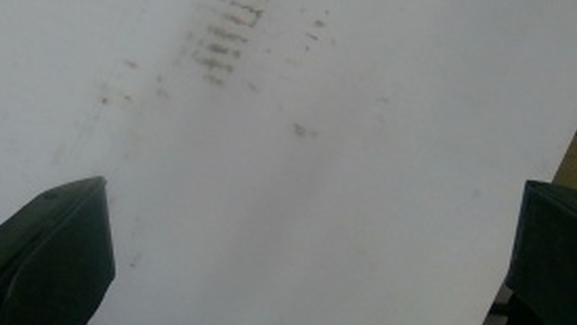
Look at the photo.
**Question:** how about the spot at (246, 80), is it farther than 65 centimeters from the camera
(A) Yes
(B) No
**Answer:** (B)

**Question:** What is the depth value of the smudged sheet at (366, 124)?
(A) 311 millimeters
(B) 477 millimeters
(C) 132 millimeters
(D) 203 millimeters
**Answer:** (A)

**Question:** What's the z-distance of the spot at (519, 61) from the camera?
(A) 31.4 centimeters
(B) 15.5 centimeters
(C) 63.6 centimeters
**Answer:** (A)

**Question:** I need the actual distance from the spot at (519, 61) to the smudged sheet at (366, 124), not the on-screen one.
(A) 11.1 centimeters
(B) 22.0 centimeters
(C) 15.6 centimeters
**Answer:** (A)

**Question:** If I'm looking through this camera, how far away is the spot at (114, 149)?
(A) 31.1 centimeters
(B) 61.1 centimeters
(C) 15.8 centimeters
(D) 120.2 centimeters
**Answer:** (A)

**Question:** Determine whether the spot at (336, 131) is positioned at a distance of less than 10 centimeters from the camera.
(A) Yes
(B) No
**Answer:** (B)

